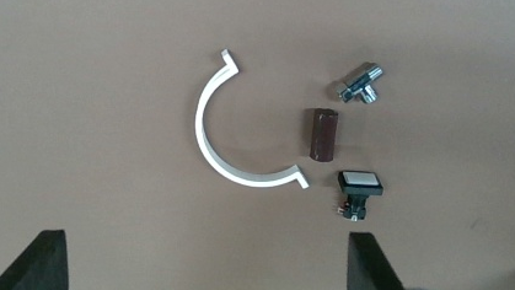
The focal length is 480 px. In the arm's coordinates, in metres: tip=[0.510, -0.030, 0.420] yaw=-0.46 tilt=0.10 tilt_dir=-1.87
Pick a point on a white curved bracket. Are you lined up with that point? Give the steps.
White curved bracket: at (229, 70)
Going straight down, the gripper lands at: (222, 66)
Error right in the image ≈ 0.008 m
Error up in the image ≈ -0.005 m
Image right, in the arm's axes = (cos(yaw), sin(yaw)) = (cos(-0.46), sin(-0.46)) = (0.896, -0.444)
Image up, in the arm's axes = (-sin(yaw), cos(yaw)) = (0.444, 0.896)
Move = error right × image right + error up × image up = 0.008 × (0.896, -0.444) + (-0.005) × (0.444, 0.896) = (0.005, -0.008) m
Target = tip + move = (0.510, -0.030) + (0.005, -0.008) = (0.515, -0.038) m
Distance to move = √(0.005² + (-0.008)²) = 0.009 m
Lined up (within 0.02 m)? 0.009 < 0.02, so yes
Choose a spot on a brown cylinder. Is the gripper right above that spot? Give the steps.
Brown cylinder: at (325, 117)
Going straight down, the gripper lands at: (222, 66)
Error right in the image ≈ 0.122 m
Error up in the image ≈ -0.064 m
Image right, in the arm's axes = (cos(yaw), sin(yaw)) = (cos(-0.46), sin(-0.46)) = (0.896, -0.444)
Image up, in the arm's axes = (-sin(yaw), cos(yaw)) = (0.444, 0.896)
Move = error right × image right + error up × image up = 0.122 × (0.896, -0.444) + (-0.064) × (0.444, 0.896) = (0.081, -0.112) m
Target = tip + move = (0.510, -0.030) + (0.081, -0.112) = (0.591, -0.142) m
Distance to move = √(0.081² + (-0.112)²) = 0.138 m
Lined up (within 0.02 m)? 0.138 ≥ 0.02, so no
